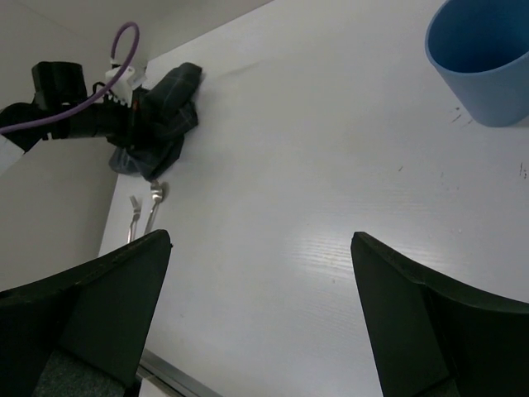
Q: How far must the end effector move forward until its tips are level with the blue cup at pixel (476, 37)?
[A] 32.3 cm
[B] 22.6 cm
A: [B]
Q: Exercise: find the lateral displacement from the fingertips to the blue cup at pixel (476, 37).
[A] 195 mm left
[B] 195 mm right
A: [B]
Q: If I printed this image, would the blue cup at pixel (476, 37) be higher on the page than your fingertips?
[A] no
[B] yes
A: [B]
